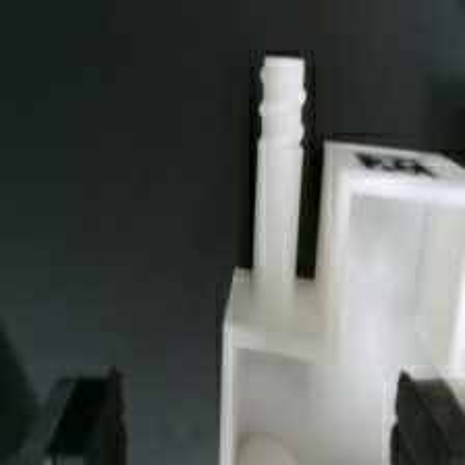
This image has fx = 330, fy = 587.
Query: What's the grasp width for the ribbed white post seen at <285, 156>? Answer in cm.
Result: 1.3 cm.
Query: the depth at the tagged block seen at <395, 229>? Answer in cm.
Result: 12.0 cm.
